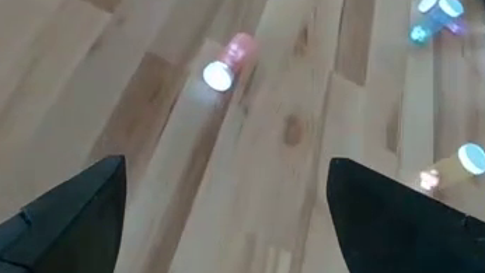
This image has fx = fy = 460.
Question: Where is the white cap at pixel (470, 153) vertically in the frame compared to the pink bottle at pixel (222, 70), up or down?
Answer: down

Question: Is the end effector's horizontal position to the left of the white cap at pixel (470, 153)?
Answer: Yes.

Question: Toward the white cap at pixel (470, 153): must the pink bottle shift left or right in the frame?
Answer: right

